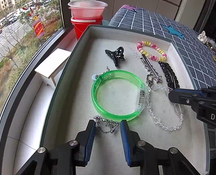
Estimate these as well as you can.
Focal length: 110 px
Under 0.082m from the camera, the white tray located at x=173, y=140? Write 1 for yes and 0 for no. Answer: 0
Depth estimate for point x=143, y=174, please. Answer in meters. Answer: Point x=143, y=174 is at a depth of 0.046m.
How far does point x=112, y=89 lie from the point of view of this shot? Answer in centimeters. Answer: Point x=112, y=89 lies at roughly 15.7cm from the camera.
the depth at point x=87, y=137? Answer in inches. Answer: The camera is separated from point x=87, y=137 by 3.3in.
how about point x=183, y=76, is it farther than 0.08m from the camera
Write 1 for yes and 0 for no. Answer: 1
